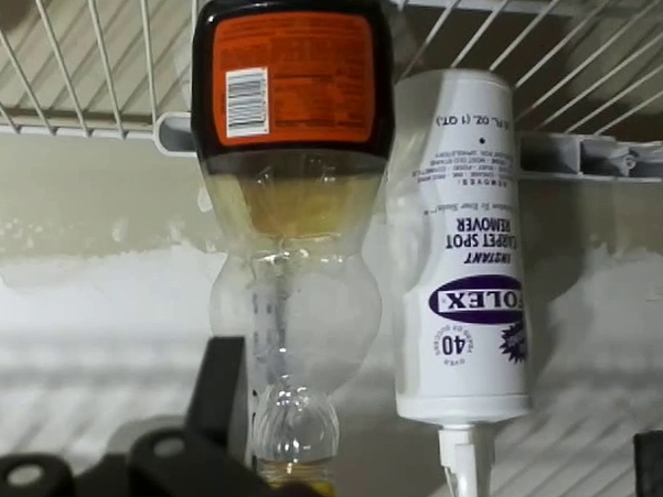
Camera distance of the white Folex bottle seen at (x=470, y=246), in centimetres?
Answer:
45.5 centimetres
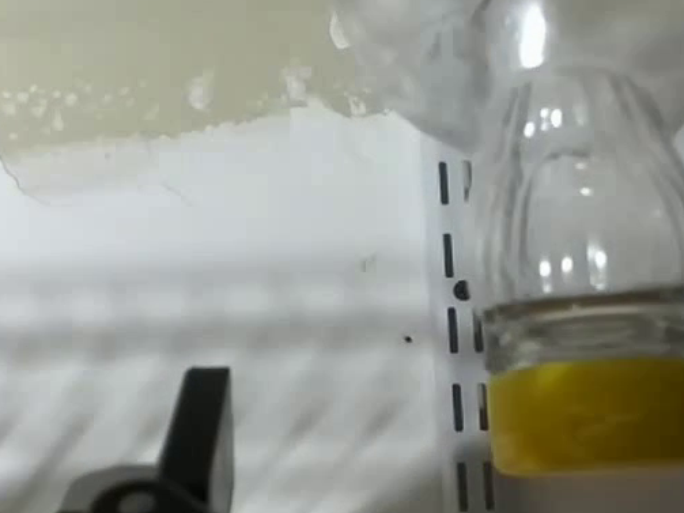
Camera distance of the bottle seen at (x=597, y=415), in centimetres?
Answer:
14.8 centimetres
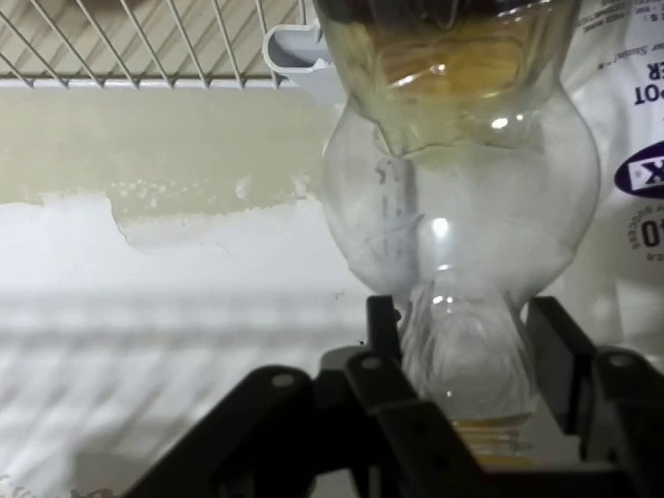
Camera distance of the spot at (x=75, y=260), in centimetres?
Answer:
43.7 centimetres
